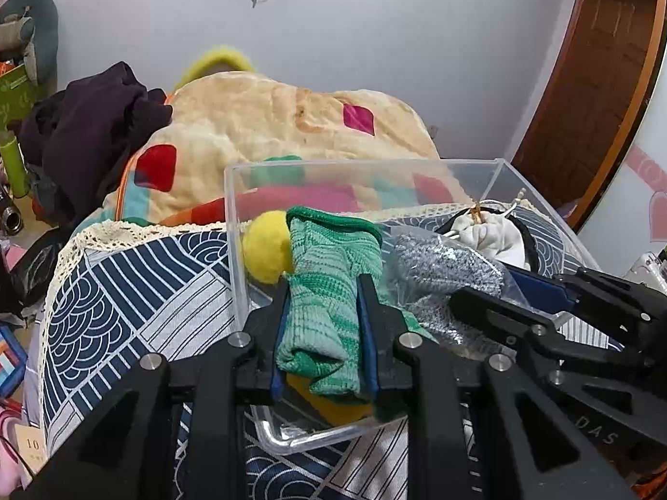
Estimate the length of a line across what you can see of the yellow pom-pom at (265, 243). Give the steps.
Real size ≈ 4.6 cm
Endpoints: (262, 213), (270, 284)
Apparent size = √((270 - 262)² + (284 - 213)²) = 71 px
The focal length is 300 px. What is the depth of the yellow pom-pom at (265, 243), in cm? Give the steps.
Distance from the camera = focal length · real size / apparent size = 300 · 4.6 / 71 = 19.4 cm
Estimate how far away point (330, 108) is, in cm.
66.1
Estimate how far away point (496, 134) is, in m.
1.95
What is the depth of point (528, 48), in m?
1.49
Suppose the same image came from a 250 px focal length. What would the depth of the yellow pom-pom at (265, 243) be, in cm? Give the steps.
Distance from the camera = focal length · real size / apparent size = 250 · 4.6 / 71 = 16.2 cm
